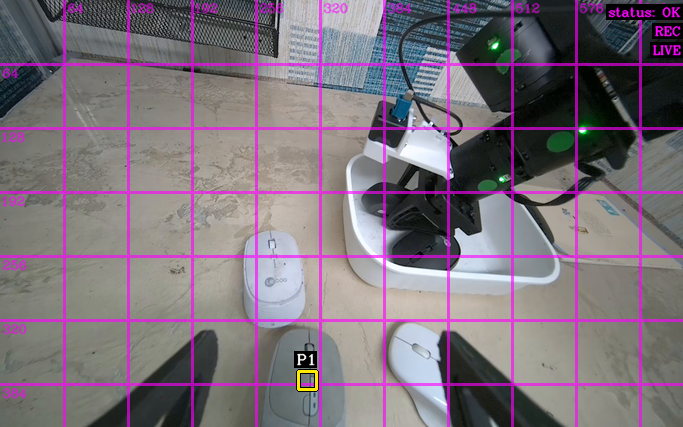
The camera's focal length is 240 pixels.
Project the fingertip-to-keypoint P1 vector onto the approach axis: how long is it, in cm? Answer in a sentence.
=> Along where the gripper points, the separation between its tips and keypoint P1 is 4.1 cm.
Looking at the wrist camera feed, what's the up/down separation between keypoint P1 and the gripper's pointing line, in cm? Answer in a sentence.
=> The vertical component of keypoint P1's offset from the gripper axis, in the wrist image, is 9.8 cm down.
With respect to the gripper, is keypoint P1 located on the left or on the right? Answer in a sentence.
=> The lateral correction needed for keypoint P1 is to the left.
